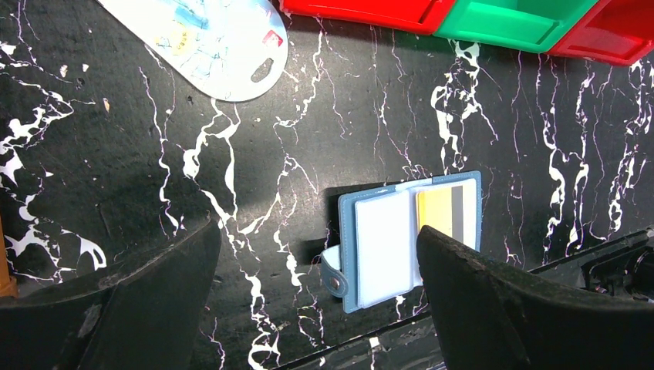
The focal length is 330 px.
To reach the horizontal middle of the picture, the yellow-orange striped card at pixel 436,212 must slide left.
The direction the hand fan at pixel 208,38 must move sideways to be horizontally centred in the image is right.
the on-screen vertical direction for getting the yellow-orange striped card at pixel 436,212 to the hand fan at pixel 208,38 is up
